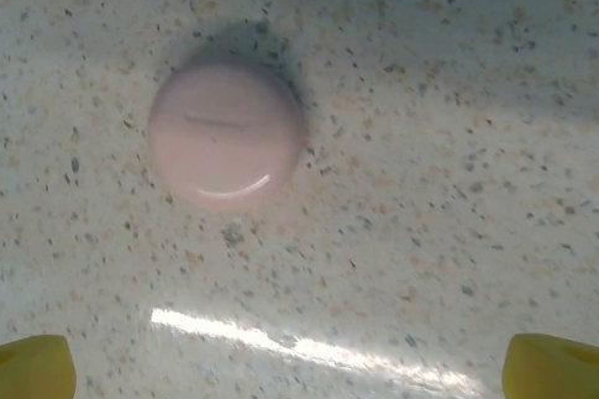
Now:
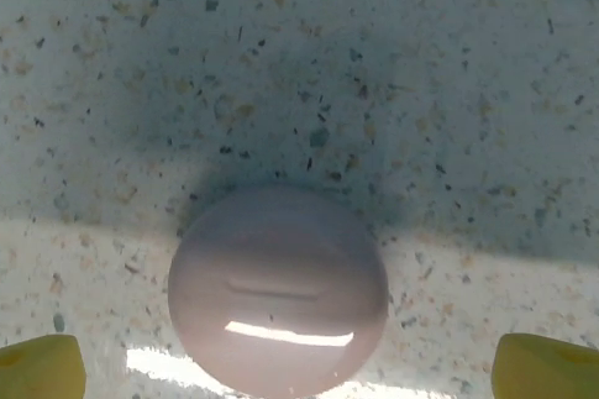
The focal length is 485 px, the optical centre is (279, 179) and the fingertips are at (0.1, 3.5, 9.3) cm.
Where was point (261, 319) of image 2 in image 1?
[206, 140]
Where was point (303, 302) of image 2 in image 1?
[236, 129]
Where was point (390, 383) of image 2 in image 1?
[311, 219]
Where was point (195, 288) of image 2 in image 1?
[164, 119]
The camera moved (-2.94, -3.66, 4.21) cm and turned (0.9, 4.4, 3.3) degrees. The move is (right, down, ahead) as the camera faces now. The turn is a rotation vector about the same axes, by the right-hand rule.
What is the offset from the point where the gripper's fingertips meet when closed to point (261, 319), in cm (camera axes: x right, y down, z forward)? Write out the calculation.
Same point in image 1: (206, 140)
Lens distortion: small
Without the rotation = (206, 140) rotated by (-0.9, -4.4, -3.3) degrees = (166, 153)
Parallax in y = 153 − 319 = -166 px
Pixels from centre = 153 − 179 = -26 px
Depth = (focal length × move down − pixels from centre × move ahead) ÷ parallax = (485 × (-3.66) − (-26) × 4.21) ÷ (-166) = (-1775.1 − (-109.46)) ÷ (-166) = -1665.64 ÷ (-166) = 10.0 cm
Right of the camera = (x − centre x) × depth ÷ focal length = (261 − 279) × 10.0 ÷ 485 = -0.4 cm
Down from the camera = (y − centre y) × depth ÷ focal length = (319 − 179) × 10.0 ÷ 485 = 2.9 cm
Offset = (right, down, depth) − fingertips = (-0.4, 2.9, 10.0) − (0.1, 3.5, 9.3) = (-0.5, -0.6, 0.7) cm
Would closing now pinch that exact spot? maybe
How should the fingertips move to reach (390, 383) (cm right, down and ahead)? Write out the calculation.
Same point in image 1: (311, 219)
Lens distortion: small
Without the rotation = (311, 219) rotated by (-0.9, -4.4, -3.3) degrees = (276, 226)
Parallax in y = 226 − 383 = -157 px
Pixels from centre = 226 − 179 = 47 px
Depth = (focal length × move down − pixels from centre × move ahead) ÷ parallax = (485 × (-3.66) − 47 × 4.21) ÷ (-157) = (-1775.1 − 197.87) ÷ (-157) = -1972.97 ÷ (-157) = 12.6 cm
Right of the camera = (x − centre x) × depth ÷ focal length = (390 − 279) × 12.6 ÷ 485 = 2.9 cm
Down from the camera = (y − centre y) × depth ÷ focal length = (383 − 179) × 12.6 ÷ 485 = 5.3 cm
Offset = (right, down, depth) − fingertips = (2.9, 5.3, 12.6) − (0.1, 3.5, 9.3) = (2.8, 1.8, 3.3) cm
Would closing now pinch that exact spot? no
